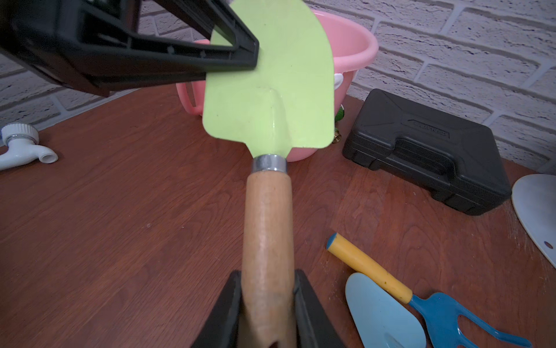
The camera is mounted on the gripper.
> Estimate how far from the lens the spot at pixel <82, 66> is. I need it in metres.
The camera is 0.10 metres from the spot at pixel <82, 66>.
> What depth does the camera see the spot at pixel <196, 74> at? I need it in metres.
It's about 0.13 metres away.
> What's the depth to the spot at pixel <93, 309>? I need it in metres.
About 0.21 metres.
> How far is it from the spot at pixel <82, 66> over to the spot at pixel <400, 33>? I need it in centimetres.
My estimate is 57 centimetres.
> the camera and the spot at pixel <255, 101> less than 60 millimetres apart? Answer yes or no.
no
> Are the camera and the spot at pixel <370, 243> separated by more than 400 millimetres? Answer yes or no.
no
